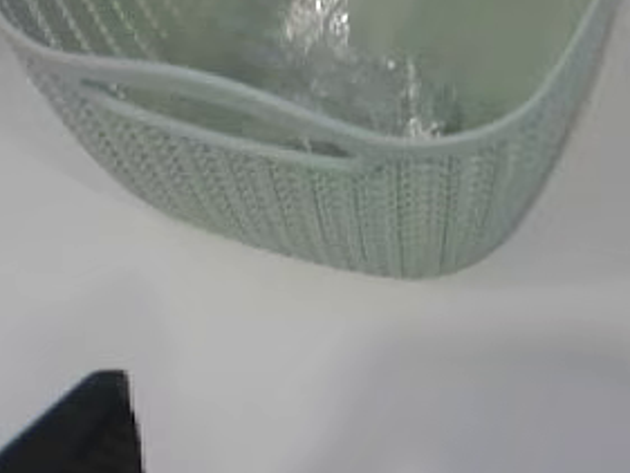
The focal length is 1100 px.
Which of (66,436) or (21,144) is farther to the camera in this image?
(21,144)

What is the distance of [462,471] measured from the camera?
0.967 feet

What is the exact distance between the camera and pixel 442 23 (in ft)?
1.232

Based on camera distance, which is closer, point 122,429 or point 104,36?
point 122,429

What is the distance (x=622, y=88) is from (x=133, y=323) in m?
0.174

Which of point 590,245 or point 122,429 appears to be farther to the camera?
point 590,245

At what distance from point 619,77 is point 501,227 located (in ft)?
0.307

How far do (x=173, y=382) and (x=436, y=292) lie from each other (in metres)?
0.079

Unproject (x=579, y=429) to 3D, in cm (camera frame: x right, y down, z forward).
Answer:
(7.2, 5.2, 29.7)

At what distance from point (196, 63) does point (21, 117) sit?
6.0 cm

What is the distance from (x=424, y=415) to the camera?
1.000 ft

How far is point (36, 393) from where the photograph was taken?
32.2 centimetres

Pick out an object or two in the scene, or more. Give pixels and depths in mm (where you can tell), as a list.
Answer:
- plastic sheet (344, 63): 316 mm
- basket (590, 7)

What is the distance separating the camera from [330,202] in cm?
27.7

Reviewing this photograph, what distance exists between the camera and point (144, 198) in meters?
0.329

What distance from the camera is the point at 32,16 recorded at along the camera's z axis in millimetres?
296

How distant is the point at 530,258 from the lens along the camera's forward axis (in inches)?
12.87

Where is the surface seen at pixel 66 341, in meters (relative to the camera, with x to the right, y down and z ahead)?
(-0.071, 0.030, 0.330)
